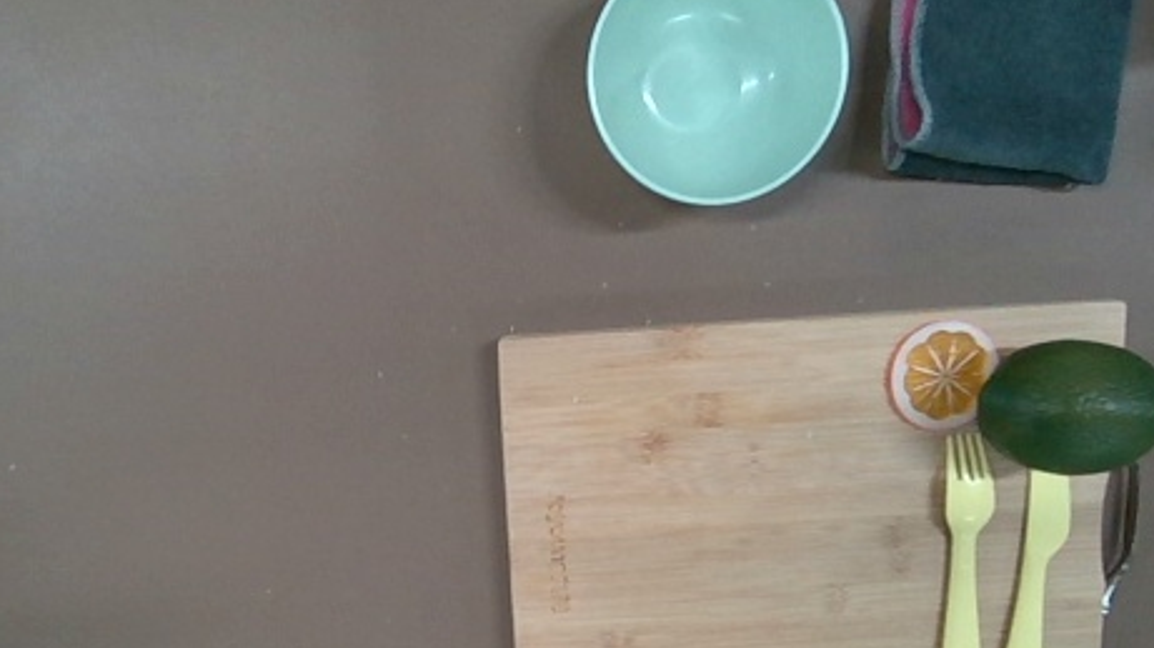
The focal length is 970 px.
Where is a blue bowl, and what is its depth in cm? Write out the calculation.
Pixel: (719, 58)
Edges: (589, 68), (847, 68)
Apparent size = 847 − 589 = 258 px
Physical size ≈ 11.7 cm
Distance = focal length × physical size / apparent size = 970 × 11.7 / 258 = 44.0 cm
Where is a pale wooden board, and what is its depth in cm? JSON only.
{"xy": [727, 529], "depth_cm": 52.6}
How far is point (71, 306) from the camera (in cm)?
52.5
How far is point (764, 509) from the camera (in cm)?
52.3
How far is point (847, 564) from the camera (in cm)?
52.9
